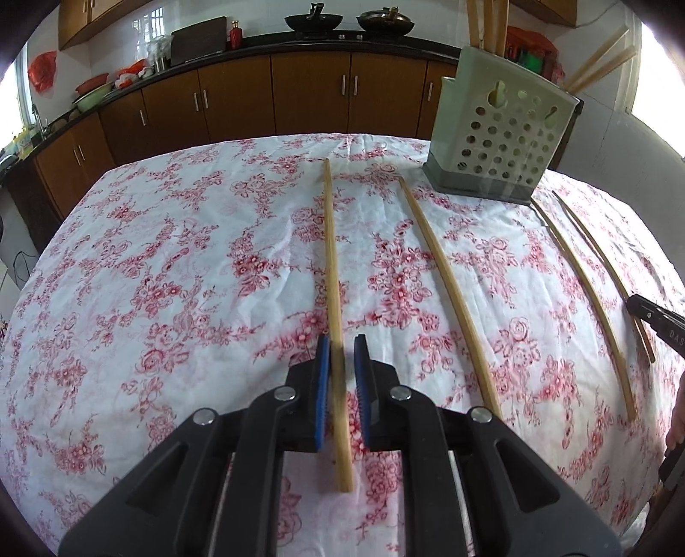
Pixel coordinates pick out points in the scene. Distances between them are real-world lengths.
The Euclidean distance from the point at (146, 428) to the point at (135, 298) measures 0.09 m.
The point at (238, 387) sits 0.12 m from the camera.
In the comparison between the point at (174, 224) and the point at (305, 313), the closer to the camera is the point at (305, 313).
Measured in 3D, the distance from the point at (305, 313) to the point at (496, 127) is 0.22 m.
The z-distance from the camera to the point at (496, 127) is 0.17 m.
Measured from the camera, the point at (146, 428) is 0.09 m away.
